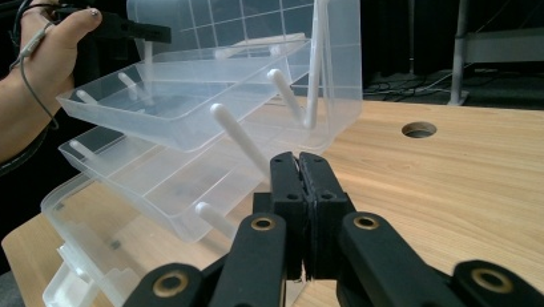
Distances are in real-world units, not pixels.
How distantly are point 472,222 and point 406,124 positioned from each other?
0.706ft

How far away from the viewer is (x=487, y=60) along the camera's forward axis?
1433 mm

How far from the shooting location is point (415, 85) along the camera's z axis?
196.1 centimetres

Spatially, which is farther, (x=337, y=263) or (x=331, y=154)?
(x=331, y=154)

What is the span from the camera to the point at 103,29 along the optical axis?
0.358 metres

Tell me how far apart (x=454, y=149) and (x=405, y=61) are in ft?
6.537

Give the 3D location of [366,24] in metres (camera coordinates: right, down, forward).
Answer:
(0.666, -0.911, 2.038)

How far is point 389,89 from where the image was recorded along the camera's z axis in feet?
6.627

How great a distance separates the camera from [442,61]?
1.949 metres

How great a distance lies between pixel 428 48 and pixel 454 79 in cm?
50.7

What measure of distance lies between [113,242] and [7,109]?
0.709 ft

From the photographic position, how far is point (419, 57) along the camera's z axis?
1.997 metres

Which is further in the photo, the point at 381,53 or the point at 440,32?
the point at 381,53

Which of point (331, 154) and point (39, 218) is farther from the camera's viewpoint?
point (39, 218)

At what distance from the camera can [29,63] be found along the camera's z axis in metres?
0.333

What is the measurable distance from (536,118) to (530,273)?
0.264 m

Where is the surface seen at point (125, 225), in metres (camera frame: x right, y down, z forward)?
(-0.229, 0.113, 0.450)

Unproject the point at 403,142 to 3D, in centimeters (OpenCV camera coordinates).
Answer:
(19.9, -1.6, 43.7)

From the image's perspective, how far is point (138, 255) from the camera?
0.387 metres

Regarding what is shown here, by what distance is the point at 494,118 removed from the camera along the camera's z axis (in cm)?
42.7

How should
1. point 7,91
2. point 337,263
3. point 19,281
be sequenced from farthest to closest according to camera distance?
point 19,281 → point 7,91 → point 337,263

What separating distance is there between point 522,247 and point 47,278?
0.562 m

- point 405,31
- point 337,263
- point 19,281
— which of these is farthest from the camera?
point 405,31
